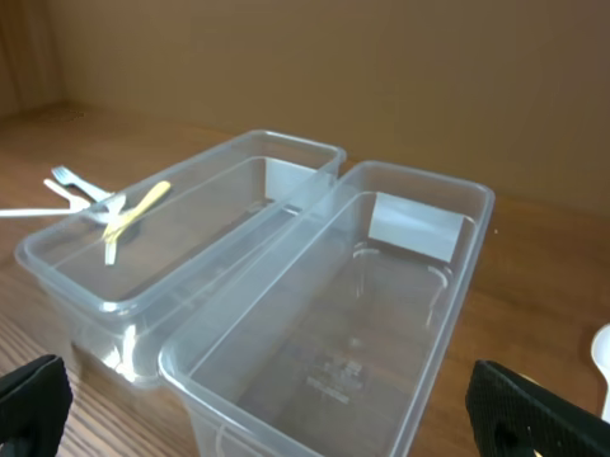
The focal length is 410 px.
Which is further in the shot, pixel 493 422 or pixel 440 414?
pixel 440 414

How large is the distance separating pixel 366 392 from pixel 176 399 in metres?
0.143

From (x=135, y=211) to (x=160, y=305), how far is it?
14.1cm

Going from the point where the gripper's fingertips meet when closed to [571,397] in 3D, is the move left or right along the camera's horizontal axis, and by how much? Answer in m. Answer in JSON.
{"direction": "right", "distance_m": 0.206}

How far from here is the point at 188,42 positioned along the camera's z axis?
72.1 centimetres

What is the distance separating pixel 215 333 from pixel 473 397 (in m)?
0.192

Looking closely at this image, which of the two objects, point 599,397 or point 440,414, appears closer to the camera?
point 440,414

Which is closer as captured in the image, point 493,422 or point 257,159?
point 493,422

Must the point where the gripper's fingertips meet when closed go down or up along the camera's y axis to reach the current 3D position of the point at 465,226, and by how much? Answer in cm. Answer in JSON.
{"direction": "up", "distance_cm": 3.6}

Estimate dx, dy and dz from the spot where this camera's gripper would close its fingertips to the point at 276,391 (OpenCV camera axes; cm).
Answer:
(-1.3, 8.9, 21.7)

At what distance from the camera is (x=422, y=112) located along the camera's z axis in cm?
59.8

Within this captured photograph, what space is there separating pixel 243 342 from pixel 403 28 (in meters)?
0.463

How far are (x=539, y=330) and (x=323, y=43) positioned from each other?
0.467 metres

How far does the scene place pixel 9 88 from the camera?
85.1cm

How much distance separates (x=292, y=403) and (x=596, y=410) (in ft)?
0.718

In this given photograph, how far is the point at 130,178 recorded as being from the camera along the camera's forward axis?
1.986 ft

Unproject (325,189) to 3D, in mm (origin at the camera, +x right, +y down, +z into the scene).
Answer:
(20, -39, 422)

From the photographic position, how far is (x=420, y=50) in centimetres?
55.8

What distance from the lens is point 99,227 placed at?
345 millimetres

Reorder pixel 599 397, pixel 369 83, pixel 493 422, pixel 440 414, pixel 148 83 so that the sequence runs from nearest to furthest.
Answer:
pixel 493 422 → pixel 440 414 → pixel 599 397 → pixel 369 83 → pixel 148 83

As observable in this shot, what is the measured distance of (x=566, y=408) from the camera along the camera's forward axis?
2.92 inches

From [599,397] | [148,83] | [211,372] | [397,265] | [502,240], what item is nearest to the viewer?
[211,372]

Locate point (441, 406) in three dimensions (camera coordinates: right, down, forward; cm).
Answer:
(9.9, 13.0, 30.9)

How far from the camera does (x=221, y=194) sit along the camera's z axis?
0.475 meters

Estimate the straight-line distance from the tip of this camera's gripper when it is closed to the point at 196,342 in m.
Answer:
0.162

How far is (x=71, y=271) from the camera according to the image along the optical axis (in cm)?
32.9

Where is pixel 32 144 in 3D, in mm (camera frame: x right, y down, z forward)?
(-500, -155, 710)
